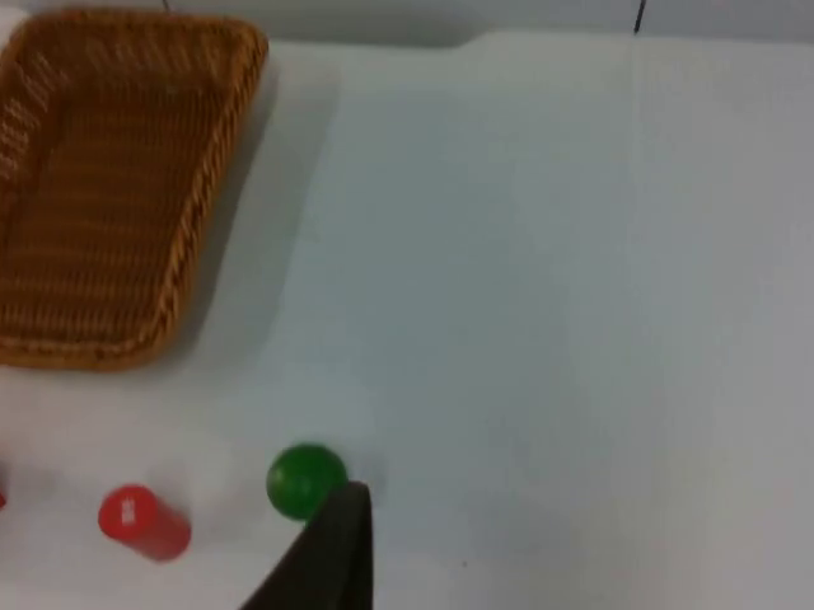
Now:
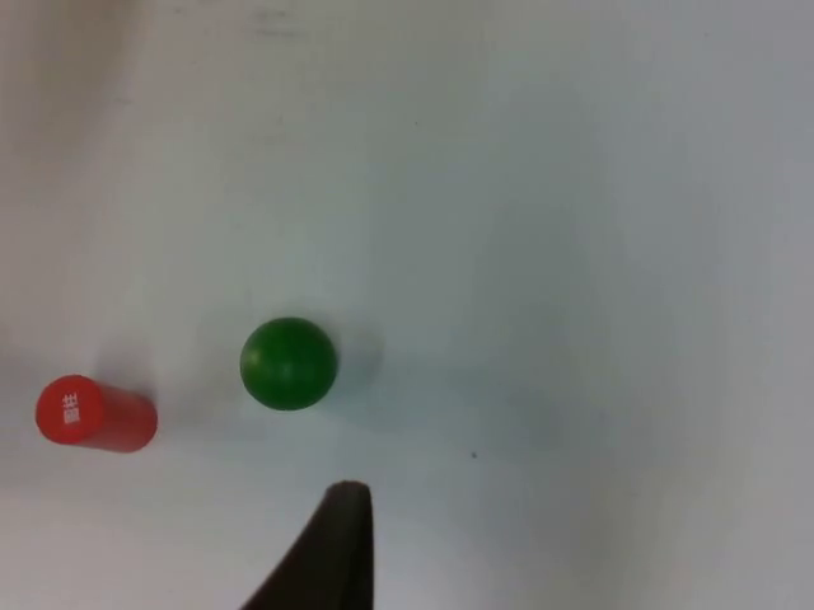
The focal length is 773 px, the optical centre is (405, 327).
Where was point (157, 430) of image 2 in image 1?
[189, 543]
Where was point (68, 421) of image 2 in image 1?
[124, 520]
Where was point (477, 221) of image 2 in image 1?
[465, 371]
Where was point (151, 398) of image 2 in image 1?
[188, 517]
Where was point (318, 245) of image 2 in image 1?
[334, 389]
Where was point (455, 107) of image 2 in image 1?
[447, 283]
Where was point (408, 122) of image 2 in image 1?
[410, 294]
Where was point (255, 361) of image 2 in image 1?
[279, 478]
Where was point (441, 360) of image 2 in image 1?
[436, 484]
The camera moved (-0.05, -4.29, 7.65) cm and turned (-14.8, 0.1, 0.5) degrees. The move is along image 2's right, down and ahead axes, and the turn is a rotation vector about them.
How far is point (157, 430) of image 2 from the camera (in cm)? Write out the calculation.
Match in image 1: (189, 543)
Lens distortion: small
With the camera's turn undone = (189, 543) rotated by (14.8, -0.1, -0.5) degrees = (197, 340)
Shift in y = 340 - 430 = -90 px
Pixels from centre = 340 - 327 = 13 px
Depth = (focal length * move down - pixels from centre * move ahead) / shift = (773 * (-4.29) - 13 * 7.65) / (-90) = (-3316.17 - 99.45) / (-90) = -3415.62 / (-90) = 38.0 cm
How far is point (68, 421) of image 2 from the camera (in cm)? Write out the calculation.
Match in image 1: (124, 520)
Lens distortion: small
With the camera's turn undone = (124, 520) rotated by (14.8, -0.1, -0.5) degrees = (132, 319)
Shift in y = 319 - 421 = -102 px
Pixels from centre = 319 - 327 = -8 px
Depth = (focal length * move down - pixels from centre * move ahead) / shift = (773 * (-4.29) - (-8) * 7.65) / (-102) = (-3316.17 - (-61.2)) / (-102) = -3254.97 / (-102) = 31.9 cm
